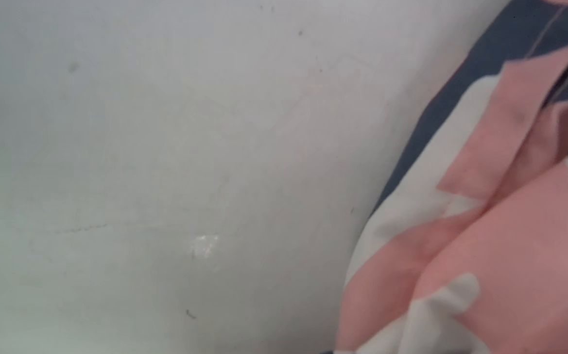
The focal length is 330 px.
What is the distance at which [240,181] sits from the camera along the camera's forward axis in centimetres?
9.9

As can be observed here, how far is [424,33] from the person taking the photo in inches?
3.39

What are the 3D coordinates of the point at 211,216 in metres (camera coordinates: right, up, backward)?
(-0.021, -0.011, -0.102)

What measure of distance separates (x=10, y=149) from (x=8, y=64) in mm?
21

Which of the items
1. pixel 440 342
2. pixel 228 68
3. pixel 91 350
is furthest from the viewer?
pixel 91 350

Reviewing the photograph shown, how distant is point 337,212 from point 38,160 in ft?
0.282

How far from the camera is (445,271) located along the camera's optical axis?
0.073 m

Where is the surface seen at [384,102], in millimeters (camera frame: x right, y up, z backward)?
(29, 20, -91)

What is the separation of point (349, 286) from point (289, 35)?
2.58 inches

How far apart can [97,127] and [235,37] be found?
45mm

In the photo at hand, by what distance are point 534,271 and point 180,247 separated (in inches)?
3.81

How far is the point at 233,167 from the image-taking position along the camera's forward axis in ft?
0.323

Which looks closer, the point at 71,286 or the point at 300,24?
the point at 300,24

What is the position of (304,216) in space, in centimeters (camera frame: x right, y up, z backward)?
(0.7, -1.1, -10.0)

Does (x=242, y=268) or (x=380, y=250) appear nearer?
(x=380, y=250)

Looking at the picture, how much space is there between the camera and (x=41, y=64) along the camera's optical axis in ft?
0.318

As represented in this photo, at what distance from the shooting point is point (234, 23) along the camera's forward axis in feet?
0.297

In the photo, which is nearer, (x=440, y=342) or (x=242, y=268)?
(x=440, y=342)

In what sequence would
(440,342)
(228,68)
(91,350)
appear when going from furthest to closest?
(91,350)
(228,68)
(440,342)

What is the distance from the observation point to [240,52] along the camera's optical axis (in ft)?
0.302

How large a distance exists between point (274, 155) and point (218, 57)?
0.029m

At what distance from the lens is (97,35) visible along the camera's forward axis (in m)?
0.094

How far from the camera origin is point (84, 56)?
9.6 centimetres
